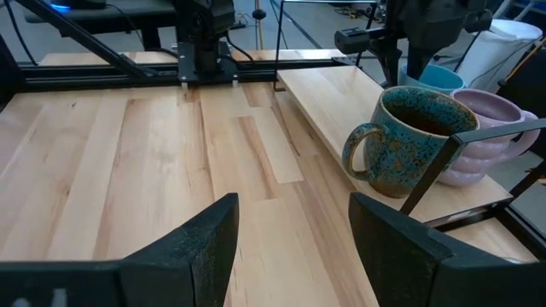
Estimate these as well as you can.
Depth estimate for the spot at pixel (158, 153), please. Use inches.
17.0
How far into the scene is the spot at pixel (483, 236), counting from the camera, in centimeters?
36.9
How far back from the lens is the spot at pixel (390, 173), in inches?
12.2
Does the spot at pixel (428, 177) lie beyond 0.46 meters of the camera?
No
